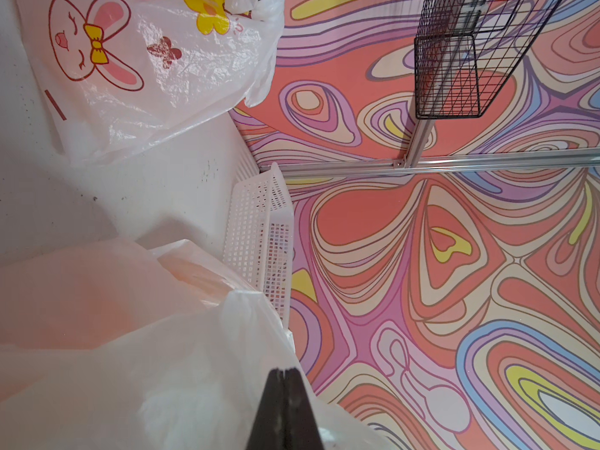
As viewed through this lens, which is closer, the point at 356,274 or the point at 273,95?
the point at 273,95

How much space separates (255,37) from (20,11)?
0.188 m

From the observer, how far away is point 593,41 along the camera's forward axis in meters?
0.552

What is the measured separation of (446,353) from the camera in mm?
706

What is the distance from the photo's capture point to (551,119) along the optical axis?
0.730 m

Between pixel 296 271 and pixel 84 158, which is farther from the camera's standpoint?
pixel 296 271

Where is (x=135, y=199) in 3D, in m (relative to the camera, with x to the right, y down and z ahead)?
(-0.206, -0.030, 0.345)

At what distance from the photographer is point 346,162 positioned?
0.893 metres

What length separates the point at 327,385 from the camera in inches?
28.16

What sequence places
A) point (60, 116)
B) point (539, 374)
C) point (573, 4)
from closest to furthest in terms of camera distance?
point (60, 116), point (573, 4), point (539, 374)

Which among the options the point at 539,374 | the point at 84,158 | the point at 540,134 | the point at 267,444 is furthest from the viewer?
the point at 540,134

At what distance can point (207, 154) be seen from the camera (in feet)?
1.773

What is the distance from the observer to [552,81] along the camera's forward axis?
0.629 metres

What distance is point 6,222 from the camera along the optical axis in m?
0.206

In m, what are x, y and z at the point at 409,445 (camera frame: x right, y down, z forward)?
(0.241, 0.458, 0.657)

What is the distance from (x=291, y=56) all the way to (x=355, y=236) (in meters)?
0.471

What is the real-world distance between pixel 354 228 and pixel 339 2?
518 millimetres

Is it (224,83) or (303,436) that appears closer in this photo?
(303,436)

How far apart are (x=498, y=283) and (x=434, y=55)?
0.531 meters

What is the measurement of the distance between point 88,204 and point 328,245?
25.19 inches

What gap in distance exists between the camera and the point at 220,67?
0.265 meters

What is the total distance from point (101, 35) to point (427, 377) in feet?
2.661

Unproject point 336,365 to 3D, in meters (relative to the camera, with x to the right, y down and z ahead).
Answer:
(0.089, 0.328, 0.728)
